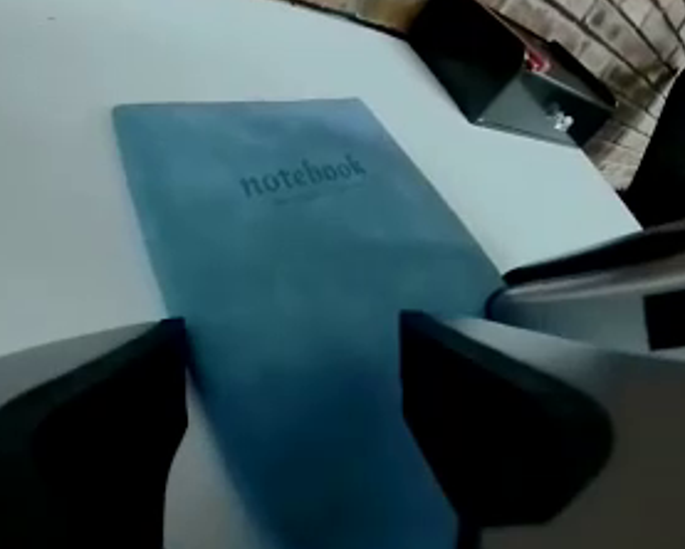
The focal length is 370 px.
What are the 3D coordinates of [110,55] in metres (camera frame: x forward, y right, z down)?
(0.145, -0.120, -0.105)

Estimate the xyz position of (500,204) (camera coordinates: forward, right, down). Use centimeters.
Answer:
(25.8, 11.2, -4.5)

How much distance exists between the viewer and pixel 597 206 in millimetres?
360

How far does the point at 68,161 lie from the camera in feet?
0.377

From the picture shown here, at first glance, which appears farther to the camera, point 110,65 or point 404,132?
point 404,132

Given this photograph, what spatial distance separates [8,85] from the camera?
0.357 feet

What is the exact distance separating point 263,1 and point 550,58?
1.124 feet

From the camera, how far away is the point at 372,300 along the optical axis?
13.0cm

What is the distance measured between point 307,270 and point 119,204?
7.3 cm

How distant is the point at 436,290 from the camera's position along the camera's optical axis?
0.142 m

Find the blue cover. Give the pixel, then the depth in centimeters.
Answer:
(288, 228), 12.4 centimeters

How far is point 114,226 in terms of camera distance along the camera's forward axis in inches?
4.62

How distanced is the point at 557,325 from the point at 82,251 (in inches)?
6.85

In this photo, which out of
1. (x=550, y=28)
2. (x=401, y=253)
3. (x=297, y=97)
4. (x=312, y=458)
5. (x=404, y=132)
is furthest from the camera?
(x=550, y=28)

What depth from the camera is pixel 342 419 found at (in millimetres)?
118

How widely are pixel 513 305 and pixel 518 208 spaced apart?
13.7cm

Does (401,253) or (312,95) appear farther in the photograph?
(312,95)

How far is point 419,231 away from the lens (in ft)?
0.481
